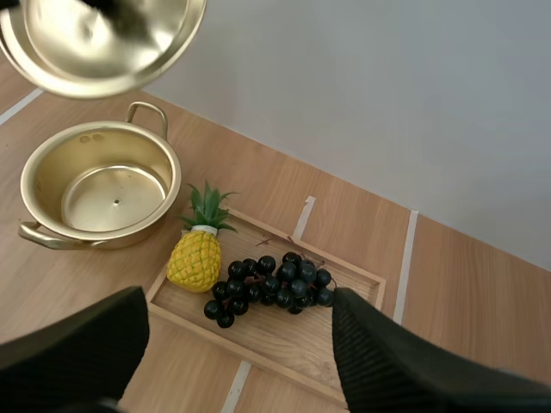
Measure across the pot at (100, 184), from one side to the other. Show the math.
Actual size ≈ 15.7 cm
Opposite edges: (73, 126), (121, 247)
Apparent size = sqrt((121 - 73)^2 + (247 - 126)^2) = 130 px
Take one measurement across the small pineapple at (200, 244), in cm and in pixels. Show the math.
Actual size ≈ 11.5 cm
Opposite edges: (186, 289), (218, 190)
Apparent size = sqrt((218 - 186)^2 + (289 - 190)^2) = 104 px
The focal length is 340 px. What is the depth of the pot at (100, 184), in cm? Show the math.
Depth = focal length * actual size / apparent size = 340 * 15.7 / 130 = 41.1 cm
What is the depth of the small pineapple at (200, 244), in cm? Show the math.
Depth = focal length * actual size / apparent size = 340 * 11.5 / 104 = 37.6 cm
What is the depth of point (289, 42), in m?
0.391
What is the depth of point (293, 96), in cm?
45.0
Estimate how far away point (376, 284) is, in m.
0.439
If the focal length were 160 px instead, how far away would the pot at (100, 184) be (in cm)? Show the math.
Depth = focal length * actual size / apparent size = 160 * 15.7 / 130 = 19.3 cm
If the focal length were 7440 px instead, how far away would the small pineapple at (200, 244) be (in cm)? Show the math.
Depth = focal length * actual size / apparent size = 7440 * 11.5 / 104 = 822.7 cm
